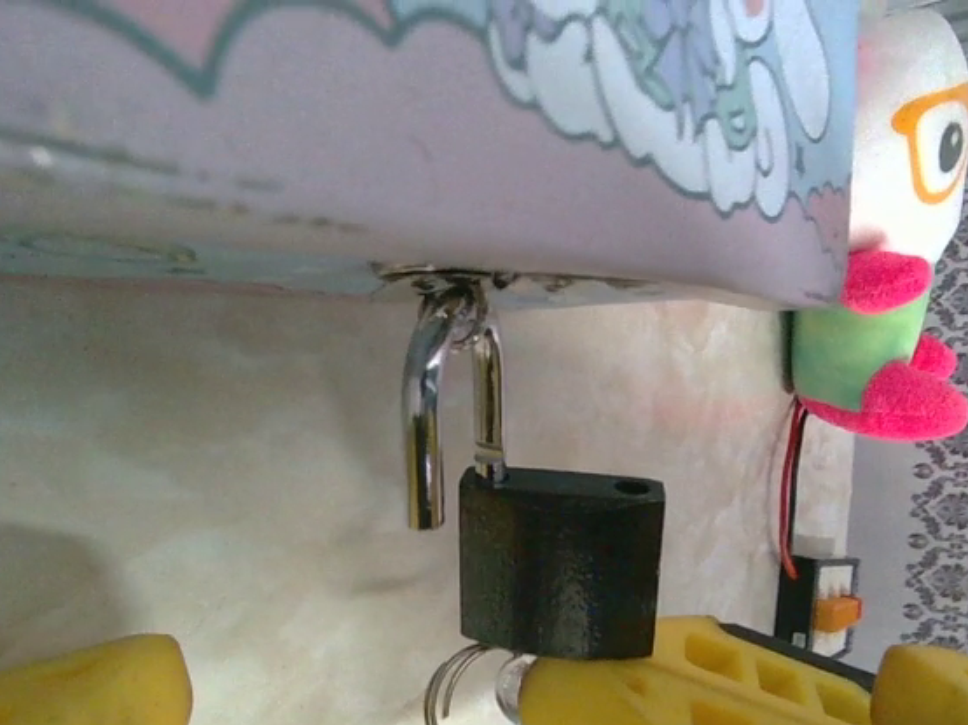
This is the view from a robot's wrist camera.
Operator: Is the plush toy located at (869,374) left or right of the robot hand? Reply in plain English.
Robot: With respect to the fingers, the plush toy located at (869,374) is located on the right.
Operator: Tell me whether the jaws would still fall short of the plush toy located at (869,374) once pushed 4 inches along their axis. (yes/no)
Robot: yes
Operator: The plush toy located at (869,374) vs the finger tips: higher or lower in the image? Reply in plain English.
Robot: The plush toy located at (869,374) is higher in the image.
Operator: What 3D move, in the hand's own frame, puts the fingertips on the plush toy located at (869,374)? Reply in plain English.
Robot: The hand-frame displacement from the fingertips to the plush toy located at (869,374) is 6.4 inches right, 1.9 inches down and 9.3 inches forward.
